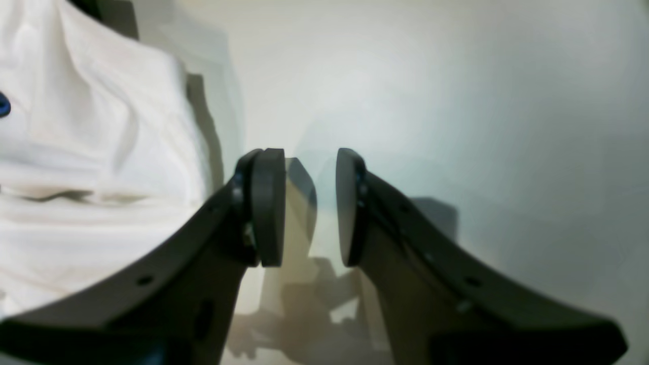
How much is the distance from the point at (597,266) to the point at (154,283)? Give it in centimetres. 17.0 centimeters
How much is the distance from the point at (346,78) to the point at (146,160)? Give it in centimetres. 10.8 centimeters
How much is the distance from the point at (598,226) to the point at (631,231)? Give it in centimetres. 1.3 centimeters
